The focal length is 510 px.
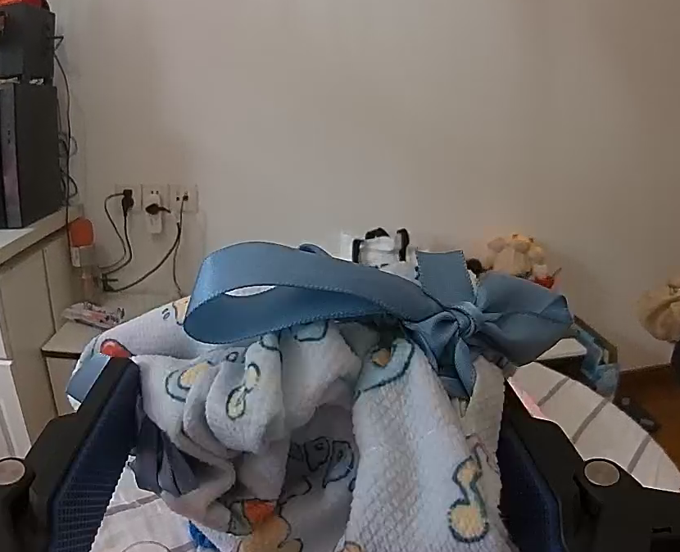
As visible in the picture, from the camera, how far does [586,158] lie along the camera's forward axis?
1.854m

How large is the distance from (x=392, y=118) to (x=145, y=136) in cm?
87.1

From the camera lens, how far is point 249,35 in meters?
1.606

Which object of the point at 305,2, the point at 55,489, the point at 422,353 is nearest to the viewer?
the point at 55,489

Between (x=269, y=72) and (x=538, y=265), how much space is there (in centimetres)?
115.4

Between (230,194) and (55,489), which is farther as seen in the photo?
(230,194)

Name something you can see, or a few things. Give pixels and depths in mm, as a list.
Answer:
- bow (366, 309): 91 mm

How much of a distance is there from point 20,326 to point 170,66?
0.994m

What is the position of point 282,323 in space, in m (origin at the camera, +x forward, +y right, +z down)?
(0.091, -0.010, 0.009)

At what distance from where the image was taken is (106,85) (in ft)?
5.220

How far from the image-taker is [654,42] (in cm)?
173.1

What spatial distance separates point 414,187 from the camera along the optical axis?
5.975 ft

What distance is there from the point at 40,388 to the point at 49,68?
3.296 feet

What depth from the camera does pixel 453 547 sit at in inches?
2.85

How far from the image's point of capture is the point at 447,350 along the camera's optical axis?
0.306ft

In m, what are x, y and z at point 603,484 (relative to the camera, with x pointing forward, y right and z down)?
(0.071, 0.043, 0.034)

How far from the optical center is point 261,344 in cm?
9.1

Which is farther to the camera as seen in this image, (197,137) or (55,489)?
(197,137)
